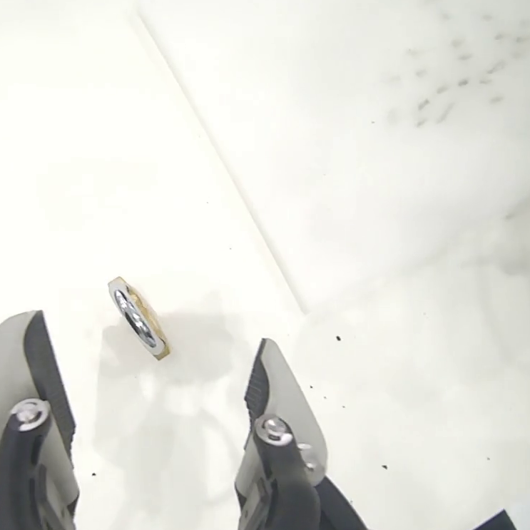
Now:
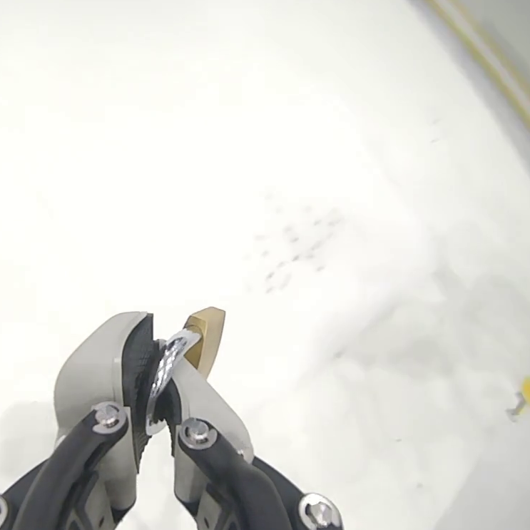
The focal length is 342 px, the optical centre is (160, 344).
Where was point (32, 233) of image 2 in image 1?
[129, 58]
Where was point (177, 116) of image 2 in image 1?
out of view
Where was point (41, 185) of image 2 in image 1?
[140, 0]
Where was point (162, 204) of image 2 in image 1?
[284, 10]
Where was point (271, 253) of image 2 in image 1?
[429, 74]
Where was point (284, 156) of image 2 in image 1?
out of view
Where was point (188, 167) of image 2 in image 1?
out of view
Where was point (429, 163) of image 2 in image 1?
out of view
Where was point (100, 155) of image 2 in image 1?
out of view
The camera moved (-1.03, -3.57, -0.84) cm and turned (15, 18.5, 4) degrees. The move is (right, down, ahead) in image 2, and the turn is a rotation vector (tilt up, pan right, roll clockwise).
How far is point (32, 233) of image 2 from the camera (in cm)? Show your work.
Match in image 1: (129, 58)
Lens distortion: too large to triangulate
Depth by eye ≈ 20.7 cm
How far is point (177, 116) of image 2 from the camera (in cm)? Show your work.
Match in image 1: out of view, so can't triangulate
Depth by eye ≈ 25.7 cm
